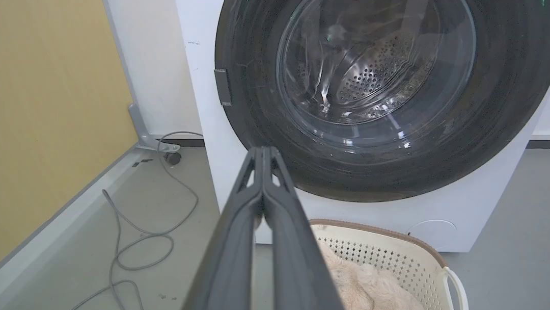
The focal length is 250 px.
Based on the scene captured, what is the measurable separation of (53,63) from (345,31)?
823mm

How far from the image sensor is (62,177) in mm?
752

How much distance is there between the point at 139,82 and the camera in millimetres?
1008

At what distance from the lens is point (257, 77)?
402 mm

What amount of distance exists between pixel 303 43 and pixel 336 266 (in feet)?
1.424

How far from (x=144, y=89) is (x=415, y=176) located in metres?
1.038

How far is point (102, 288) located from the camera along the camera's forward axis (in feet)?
2.022

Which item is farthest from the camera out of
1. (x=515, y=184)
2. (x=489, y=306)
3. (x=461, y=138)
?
(x=515, y=184)

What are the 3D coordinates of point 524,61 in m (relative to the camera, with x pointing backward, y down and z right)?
(-0.324, -0.127, 0.342)

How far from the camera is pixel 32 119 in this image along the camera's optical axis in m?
0.643

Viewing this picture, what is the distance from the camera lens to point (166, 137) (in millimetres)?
1144

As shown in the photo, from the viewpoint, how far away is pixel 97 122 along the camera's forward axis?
0.862 meters

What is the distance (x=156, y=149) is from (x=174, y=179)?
9.48 inches

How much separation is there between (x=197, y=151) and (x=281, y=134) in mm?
779

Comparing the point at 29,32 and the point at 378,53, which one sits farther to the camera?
the point at 29,32

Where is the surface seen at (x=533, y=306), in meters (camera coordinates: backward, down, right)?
(-0.519, 0.322, 0.548)

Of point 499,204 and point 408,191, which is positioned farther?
point 499,204

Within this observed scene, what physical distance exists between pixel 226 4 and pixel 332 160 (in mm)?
310

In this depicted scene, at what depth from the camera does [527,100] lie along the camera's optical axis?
0.345 meters

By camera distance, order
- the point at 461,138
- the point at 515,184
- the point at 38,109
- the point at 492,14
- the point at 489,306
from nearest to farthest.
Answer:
the point at 492,14
the point at 461,138
the point at 489,306
the point at 38,109
the point at 515,184

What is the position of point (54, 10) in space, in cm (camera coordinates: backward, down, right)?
(-65.9, -42.0, -64.6)

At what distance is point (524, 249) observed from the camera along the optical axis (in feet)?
2.072

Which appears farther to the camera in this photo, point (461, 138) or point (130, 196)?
point (130, 196)
